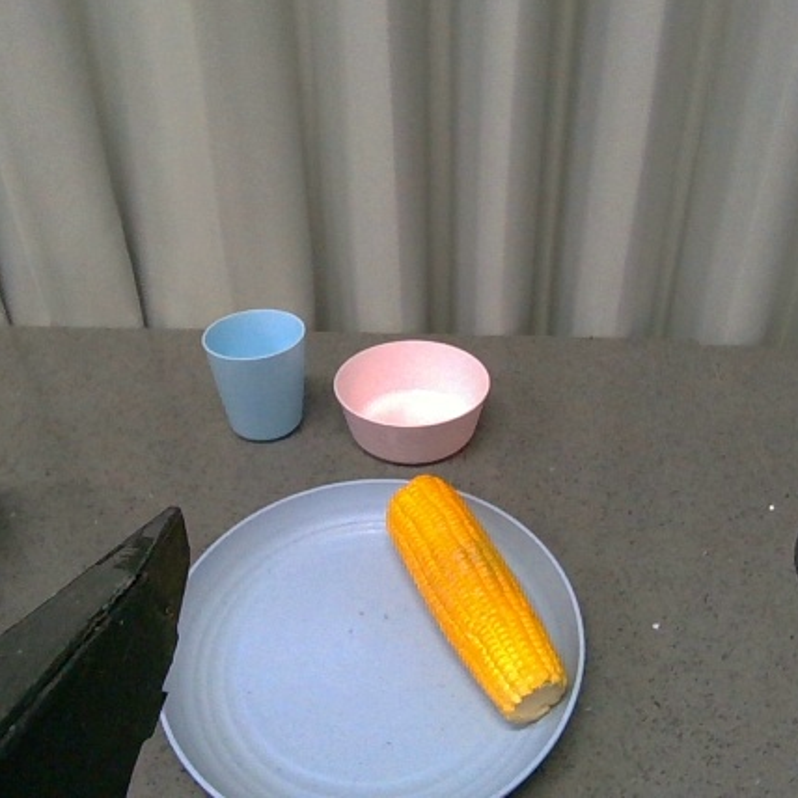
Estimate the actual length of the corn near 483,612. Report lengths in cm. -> Approx. 15.1 cm
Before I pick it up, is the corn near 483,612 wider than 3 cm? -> Yes
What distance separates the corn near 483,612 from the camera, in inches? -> Approx. 14.9 in
